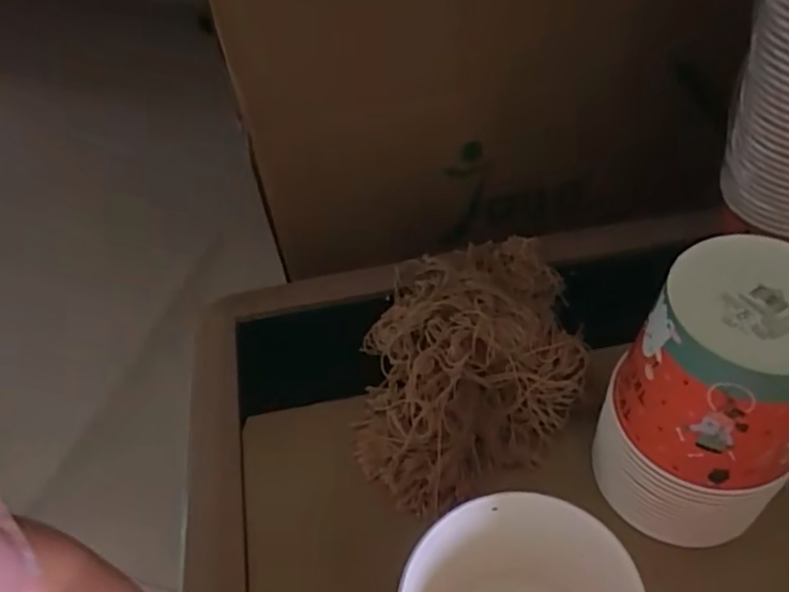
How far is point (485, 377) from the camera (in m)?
0.650
